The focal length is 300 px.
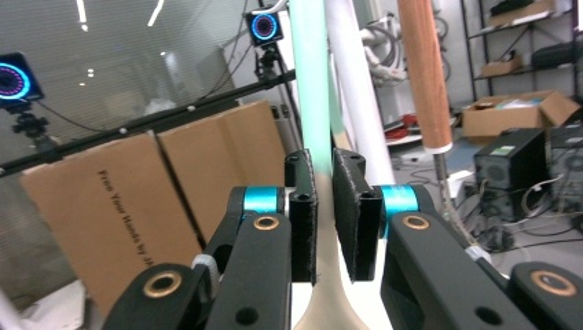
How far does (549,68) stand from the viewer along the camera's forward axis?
2289 millimetres

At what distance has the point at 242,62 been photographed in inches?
101.26

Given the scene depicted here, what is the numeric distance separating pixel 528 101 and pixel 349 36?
266.6 cm

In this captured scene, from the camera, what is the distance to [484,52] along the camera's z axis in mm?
2756

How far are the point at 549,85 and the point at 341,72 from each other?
3082 mm

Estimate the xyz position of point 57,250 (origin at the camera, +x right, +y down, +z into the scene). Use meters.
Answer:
(-1.804, 0.668, 2.274)

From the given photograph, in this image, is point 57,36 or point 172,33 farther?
point 172,33

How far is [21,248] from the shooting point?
2.16 metres

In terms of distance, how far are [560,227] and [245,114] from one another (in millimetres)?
1801

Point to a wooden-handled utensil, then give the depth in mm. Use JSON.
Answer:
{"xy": [425, 76], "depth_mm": 162}

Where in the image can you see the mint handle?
(310, 90)

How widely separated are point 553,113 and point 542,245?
1.25m

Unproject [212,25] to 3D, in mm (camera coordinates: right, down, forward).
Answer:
(-736, -1285, 2755)

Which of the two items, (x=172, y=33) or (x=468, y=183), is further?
(x=172, y=33)

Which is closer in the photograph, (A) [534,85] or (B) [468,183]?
(B) [468,183]

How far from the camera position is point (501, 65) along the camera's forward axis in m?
2.53

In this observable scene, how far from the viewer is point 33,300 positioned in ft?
7.08

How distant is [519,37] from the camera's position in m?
2.54

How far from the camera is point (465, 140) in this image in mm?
2623
